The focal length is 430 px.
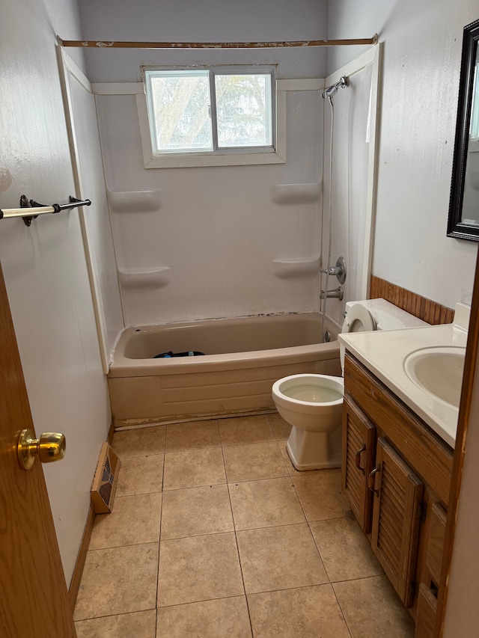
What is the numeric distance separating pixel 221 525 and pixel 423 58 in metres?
2.14

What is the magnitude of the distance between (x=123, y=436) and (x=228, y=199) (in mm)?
1789

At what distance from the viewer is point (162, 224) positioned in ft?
10.3

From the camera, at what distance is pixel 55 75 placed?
187 cm

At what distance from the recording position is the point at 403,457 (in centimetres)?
129

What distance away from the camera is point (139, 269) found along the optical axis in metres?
3.21

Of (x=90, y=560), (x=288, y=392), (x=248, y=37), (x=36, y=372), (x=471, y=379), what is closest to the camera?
(x=471, y=379)

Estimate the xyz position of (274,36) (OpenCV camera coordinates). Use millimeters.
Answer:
(231, -1878, 2854)

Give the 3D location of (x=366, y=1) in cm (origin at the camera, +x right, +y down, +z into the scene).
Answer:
(66, -166, 225)

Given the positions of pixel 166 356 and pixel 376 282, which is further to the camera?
pixel 166 356

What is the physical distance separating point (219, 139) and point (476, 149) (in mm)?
1957

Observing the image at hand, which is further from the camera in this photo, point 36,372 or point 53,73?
point 53,73

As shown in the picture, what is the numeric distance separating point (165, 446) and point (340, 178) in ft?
6.65

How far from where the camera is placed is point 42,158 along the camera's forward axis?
159 cm

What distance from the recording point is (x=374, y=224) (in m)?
2.30

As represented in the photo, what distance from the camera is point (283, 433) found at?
101 inches

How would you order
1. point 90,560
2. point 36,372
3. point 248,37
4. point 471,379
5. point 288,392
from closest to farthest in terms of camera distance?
point 471,379
point 36,372
point 90,560
point 288,392
point 248,37

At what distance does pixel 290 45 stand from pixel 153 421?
2266 mm

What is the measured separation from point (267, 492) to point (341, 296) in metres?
1.42

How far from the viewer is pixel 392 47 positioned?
1995 mm

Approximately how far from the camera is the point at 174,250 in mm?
3209

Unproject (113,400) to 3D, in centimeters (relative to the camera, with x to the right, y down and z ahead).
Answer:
(-77, 50, 261)

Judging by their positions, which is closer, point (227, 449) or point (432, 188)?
point (432, 188)
